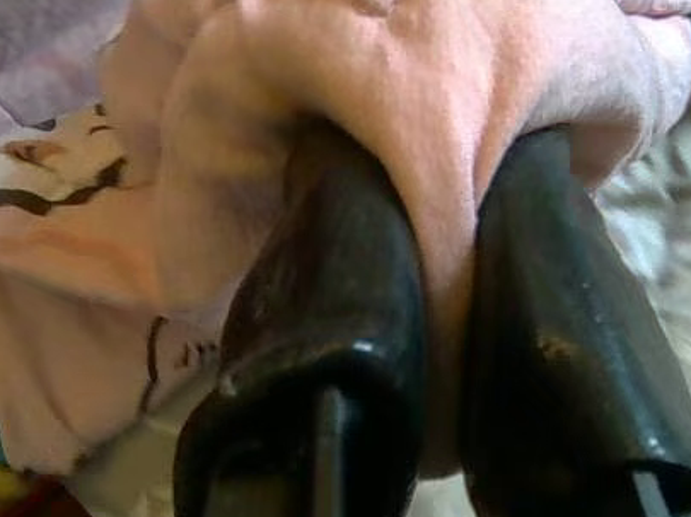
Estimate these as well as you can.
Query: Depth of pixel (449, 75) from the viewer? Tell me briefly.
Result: Along the camera's viewing axis, pixel (449, 75) is 2.5 in out.
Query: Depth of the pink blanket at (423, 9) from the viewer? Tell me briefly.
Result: Along the camera's viewing axis, the pink blanket at (423, 9) is 2.7 in out.
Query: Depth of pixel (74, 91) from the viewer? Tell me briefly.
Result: Along the camera's viewing axis, pixel (74, 91) is 13.7 in out.
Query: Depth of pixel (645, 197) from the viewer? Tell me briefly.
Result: Along the camera's viewing axis, pixel (645, 197) is 14.5 in out.
